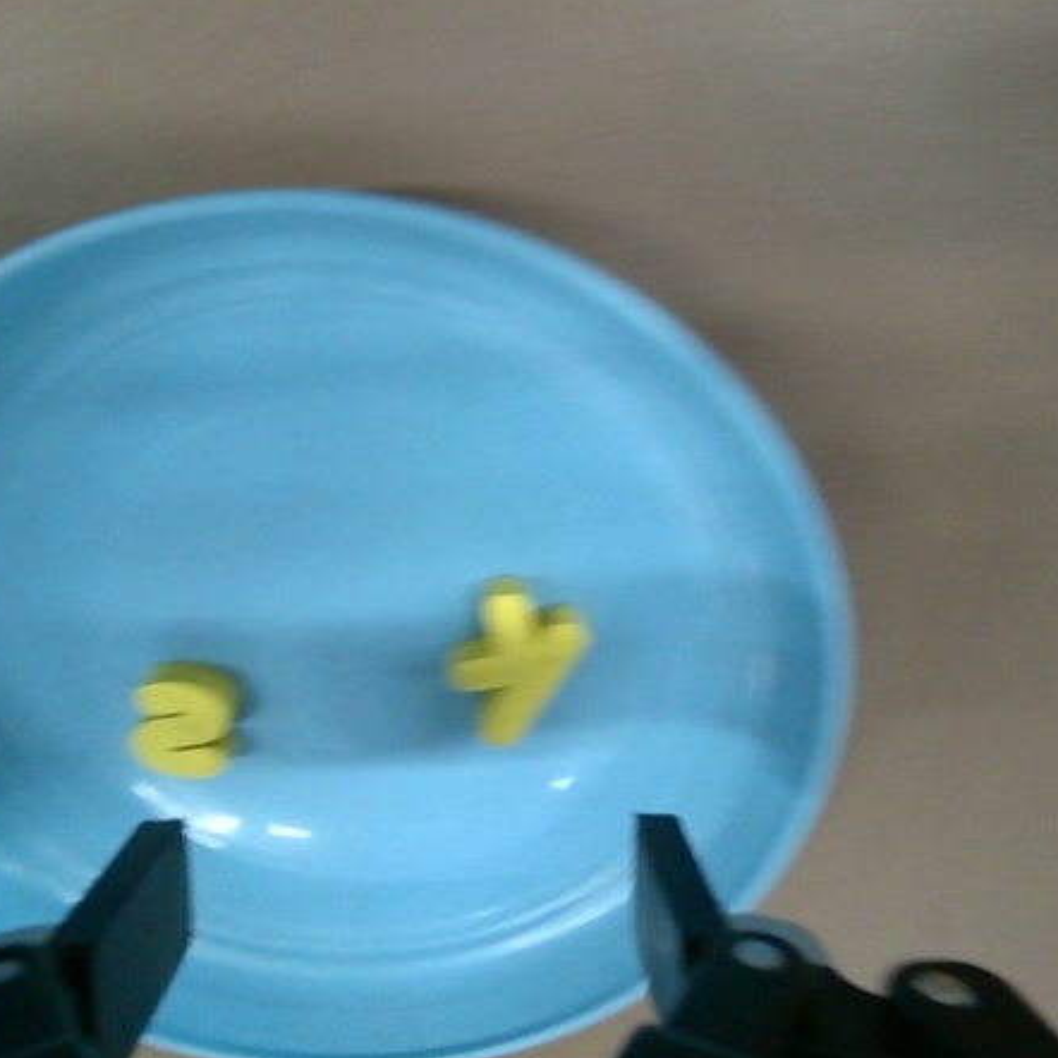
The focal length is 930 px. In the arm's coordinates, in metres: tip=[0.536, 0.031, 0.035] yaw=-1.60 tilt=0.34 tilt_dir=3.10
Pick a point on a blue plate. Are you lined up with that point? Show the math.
Blue plate: at (250, 434)
Spot straight below the gripper: (423, 720)
Gap right in the picture ≈ -0.029 m
Gap up in the picture ≈ 0.065 m
Picture right, in the arm's axes = (cos(yaw), sin(yaw)) = (cos(-1.60), sin(-1.60)) = (-0.029, -1.000)
Picture up, in the arm's axes = (-sin(yaw), cos(yaw)) = (1.000, -0.029)
Move = gap right × picture right + gap up × picture up = -0.029 × (-0.029, -1.000) + 0.065 × (1.000, -0.029) = (0.066, 0.027) m
Target = tip + move = (0.536, 0.031) + (0.066, 0.027) = (0.602, 0.058) m
Length of the move = √(0.066² + 0.027²) = 0.071 m
Lined up (within 0.02 m)? 0.071 ≥ 0.02, so no
